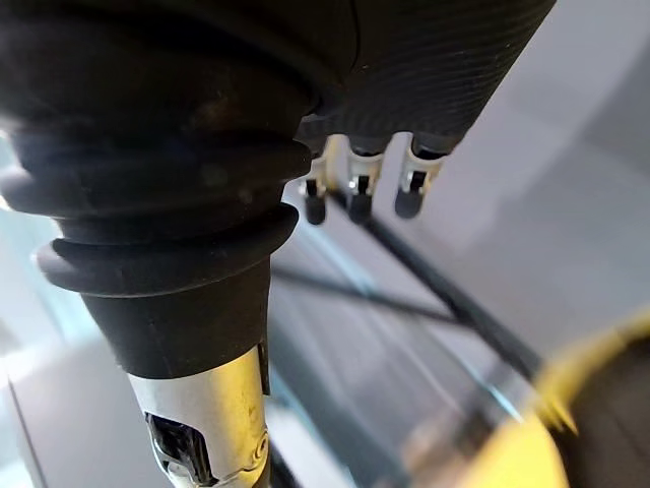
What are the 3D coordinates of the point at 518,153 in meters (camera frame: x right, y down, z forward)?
(0.427, -0.218, 0.654)

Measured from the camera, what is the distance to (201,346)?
0.076 m

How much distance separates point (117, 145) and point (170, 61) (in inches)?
0.60

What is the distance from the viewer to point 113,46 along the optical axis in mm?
39

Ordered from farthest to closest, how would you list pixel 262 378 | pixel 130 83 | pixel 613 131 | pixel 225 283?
pixel 613 131 → pixel 262 378 → pixel 225 283 → pixel 130 83

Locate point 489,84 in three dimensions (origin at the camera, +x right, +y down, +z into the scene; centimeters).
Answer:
(4.3, -4.3, 7.8)

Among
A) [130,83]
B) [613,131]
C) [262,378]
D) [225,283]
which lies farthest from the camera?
[613,131]

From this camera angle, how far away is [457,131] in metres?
0.095

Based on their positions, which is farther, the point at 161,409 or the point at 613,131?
the point at 613,131

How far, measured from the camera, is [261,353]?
0.303ft

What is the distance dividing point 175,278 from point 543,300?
35.13 inches

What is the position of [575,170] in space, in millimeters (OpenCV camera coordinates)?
(506, -167, 601)

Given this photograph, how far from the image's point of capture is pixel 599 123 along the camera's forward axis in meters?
0.547

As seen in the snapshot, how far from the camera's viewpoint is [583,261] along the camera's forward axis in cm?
65.9

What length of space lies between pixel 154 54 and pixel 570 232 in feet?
2.715

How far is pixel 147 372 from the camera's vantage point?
7.8cm

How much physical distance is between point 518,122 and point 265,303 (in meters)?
0.746

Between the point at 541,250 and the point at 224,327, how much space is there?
0.824 meters

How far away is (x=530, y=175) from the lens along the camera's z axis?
2.156 feet

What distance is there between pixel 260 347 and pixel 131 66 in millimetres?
73

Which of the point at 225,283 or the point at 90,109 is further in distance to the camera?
the point at 225,283

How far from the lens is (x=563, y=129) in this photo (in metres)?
0.588

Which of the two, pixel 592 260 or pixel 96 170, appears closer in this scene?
pixel 96 170
